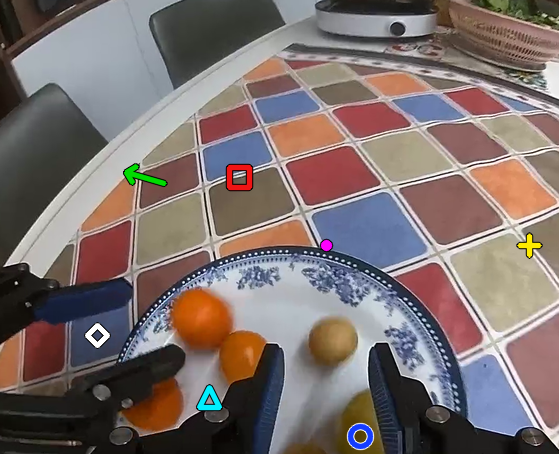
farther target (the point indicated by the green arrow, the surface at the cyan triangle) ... the point indicated by the green arrow
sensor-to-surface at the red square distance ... 307 mm
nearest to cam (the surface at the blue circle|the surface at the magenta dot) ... the surface at the blue circle
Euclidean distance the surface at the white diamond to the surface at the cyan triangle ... 117 mm
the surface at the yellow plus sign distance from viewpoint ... 198 mm
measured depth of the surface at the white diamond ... 224 mm
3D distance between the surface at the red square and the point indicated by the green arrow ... 159 mm
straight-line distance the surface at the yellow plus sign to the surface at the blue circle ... 195 mm
